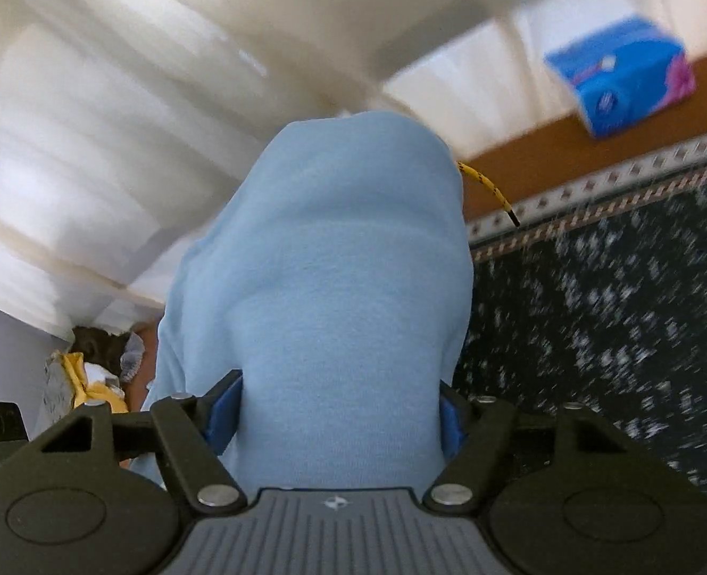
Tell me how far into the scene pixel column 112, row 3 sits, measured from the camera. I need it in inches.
10.3 inches from the camera.
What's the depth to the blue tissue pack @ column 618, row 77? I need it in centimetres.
Around 24.2 centimetres.
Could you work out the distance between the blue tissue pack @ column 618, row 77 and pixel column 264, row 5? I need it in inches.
That's roughly 12.2 inches.
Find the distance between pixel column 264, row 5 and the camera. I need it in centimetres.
Roughly 28.2 centimetres.
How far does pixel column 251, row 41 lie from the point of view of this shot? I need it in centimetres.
31.2 centimetres from the camera.
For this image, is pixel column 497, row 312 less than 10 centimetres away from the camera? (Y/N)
N.
